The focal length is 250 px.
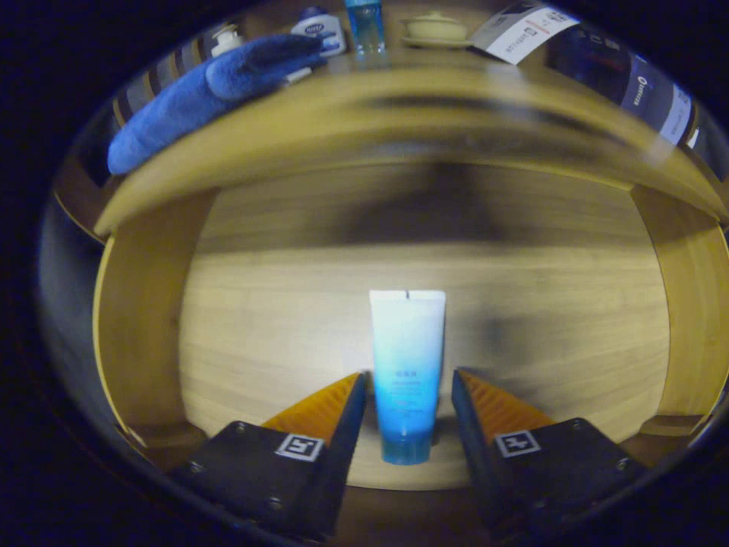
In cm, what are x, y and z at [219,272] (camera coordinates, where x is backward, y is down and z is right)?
(-21.6, -0.3, -14.5)

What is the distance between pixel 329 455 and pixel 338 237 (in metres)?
0.174

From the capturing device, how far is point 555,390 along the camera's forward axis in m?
0.123

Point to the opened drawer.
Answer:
[146, 318]

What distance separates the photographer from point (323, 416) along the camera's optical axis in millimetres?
95

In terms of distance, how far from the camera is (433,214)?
194 mm

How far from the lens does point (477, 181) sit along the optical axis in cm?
20.1

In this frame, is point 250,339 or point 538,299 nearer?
point 538,299

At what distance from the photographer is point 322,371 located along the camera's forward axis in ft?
0.543

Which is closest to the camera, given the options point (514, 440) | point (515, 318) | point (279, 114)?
point (514, 440)

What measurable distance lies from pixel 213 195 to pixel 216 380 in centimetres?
24.7

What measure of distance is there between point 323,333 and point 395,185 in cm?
15.7

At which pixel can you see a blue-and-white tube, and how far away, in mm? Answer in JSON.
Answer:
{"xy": [407, 365], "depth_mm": 132}

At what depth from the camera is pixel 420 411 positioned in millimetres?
122

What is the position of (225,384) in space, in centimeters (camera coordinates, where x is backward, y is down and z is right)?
(-17.5, 10.8, -13.0)

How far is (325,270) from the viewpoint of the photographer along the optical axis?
193 mm

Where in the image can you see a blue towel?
[200, 99]

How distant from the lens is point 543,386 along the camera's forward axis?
12.7 centimetres

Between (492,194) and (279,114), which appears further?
(492,194)

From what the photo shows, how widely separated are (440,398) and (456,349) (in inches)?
1.64
